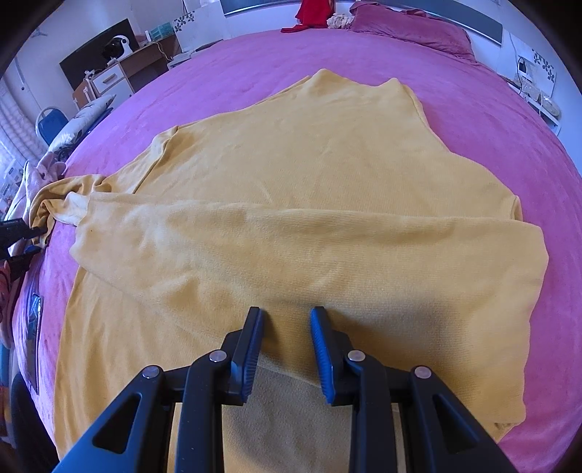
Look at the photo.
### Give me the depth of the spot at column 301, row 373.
10.4 cm

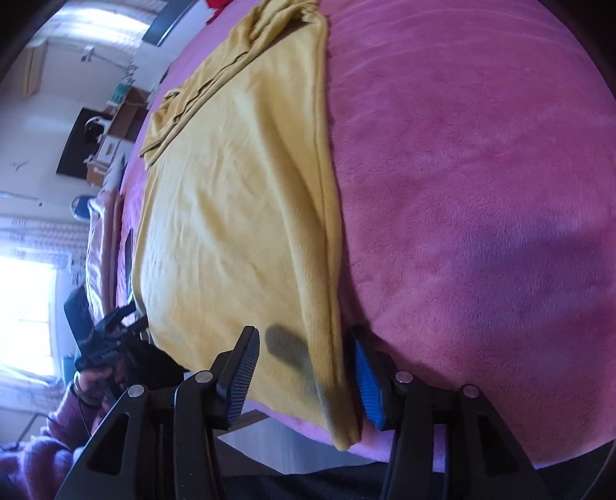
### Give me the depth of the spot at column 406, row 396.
6.6 cm

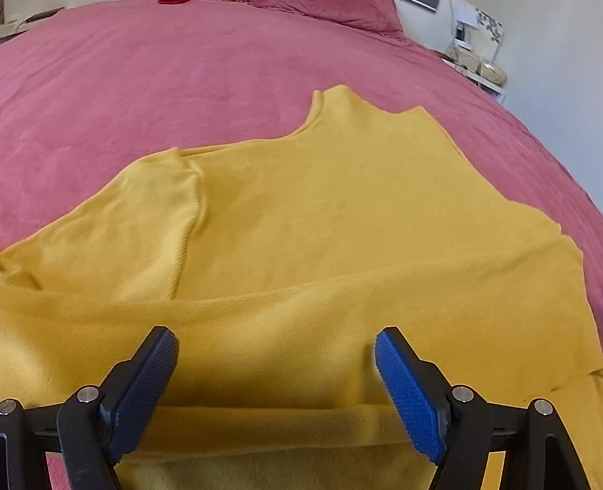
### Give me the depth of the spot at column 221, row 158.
18.3 cm

